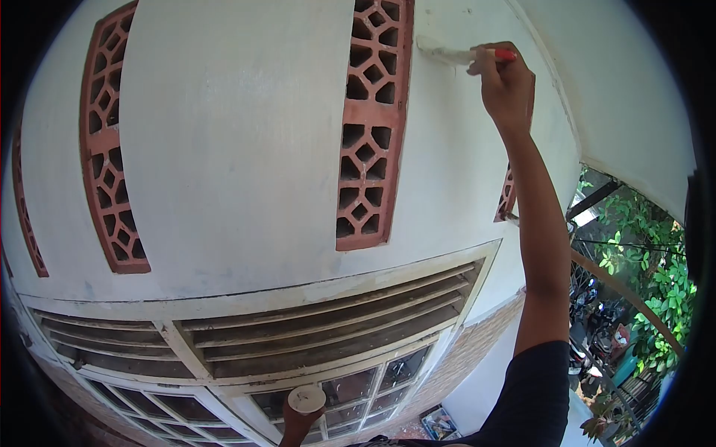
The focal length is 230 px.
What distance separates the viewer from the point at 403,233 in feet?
1.44

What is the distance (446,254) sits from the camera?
0.53 m

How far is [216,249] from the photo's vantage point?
1.004 feet

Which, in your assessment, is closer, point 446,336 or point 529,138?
point 529,138

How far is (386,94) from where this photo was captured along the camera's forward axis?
0.34 meters

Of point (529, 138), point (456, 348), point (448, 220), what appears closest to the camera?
point (529, 138)

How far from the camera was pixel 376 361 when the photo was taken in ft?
2.17

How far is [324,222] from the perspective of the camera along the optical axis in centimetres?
36.0

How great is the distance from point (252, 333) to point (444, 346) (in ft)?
2.58

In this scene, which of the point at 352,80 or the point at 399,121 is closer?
the point at 352,80

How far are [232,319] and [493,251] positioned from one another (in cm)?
74.8

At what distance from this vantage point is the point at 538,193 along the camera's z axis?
0.22m

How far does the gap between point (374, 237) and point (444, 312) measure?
0.53m

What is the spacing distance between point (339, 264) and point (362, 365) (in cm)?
44.2

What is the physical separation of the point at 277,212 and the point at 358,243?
0.557ft

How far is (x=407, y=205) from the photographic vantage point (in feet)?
1.34

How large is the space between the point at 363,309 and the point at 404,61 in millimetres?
561

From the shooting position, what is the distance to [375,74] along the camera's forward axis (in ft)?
1.06

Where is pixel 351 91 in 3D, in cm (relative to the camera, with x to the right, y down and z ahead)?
(-0.1, -20.8, 30.8)

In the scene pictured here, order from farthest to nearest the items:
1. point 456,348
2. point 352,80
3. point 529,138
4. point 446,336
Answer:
point 456,348
point 446,336
point 352,80
point 529,138

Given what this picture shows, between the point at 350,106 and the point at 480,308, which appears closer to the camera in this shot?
the point at 350,106

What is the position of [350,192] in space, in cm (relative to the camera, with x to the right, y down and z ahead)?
(-0.4, -5.8, 38.9)

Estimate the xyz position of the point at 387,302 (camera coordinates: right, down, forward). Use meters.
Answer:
(0.097, 0.213, 0.618)
